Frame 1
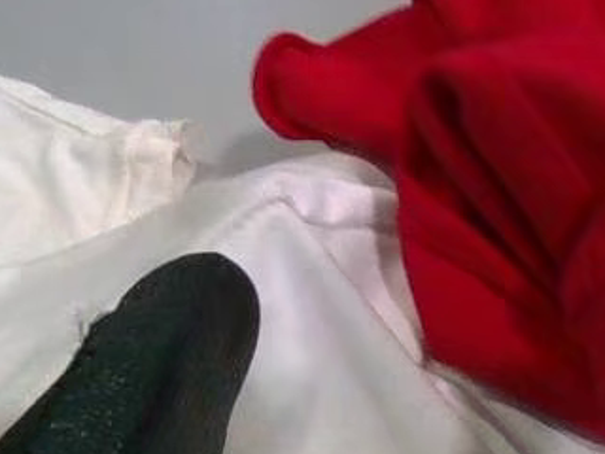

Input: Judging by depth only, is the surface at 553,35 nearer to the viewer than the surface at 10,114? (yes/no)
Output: Yes.
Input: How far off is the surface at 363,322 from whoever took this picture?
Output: 153 millimeters.
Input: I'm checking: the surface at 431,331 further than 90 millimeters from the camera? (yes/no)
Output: Yes.
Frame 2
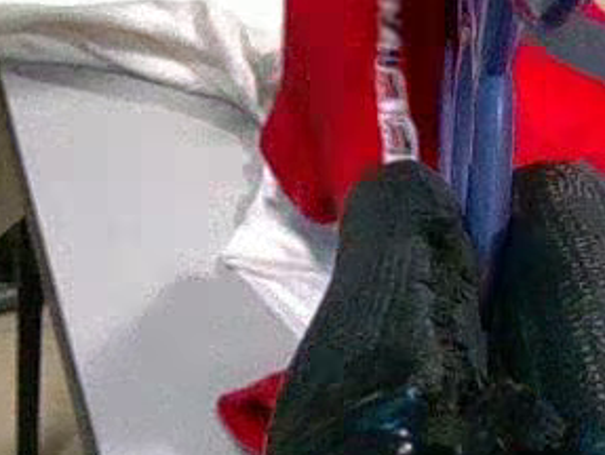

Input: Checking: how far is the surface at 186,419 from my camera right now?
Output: 306 millimeters.
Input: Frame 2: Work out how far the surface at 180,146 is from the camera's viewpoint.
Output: 453 millimeters.
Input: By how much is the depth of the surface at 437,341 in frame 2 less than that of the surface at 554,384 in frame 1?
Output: 69 millimeters.
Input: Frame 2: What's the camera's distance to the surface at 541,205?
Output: 80 millimeters.
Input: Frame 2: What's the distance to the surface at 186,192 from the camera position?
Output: 419 millimeters.
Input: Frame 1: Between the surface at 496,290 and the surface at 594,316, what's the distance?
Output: 22 millimeters.
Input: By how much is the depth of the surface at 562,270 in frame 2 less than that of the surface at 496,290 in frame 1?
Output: 71 millimeters.
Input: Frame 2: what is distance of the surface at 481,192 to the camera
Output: 84 millimeters.
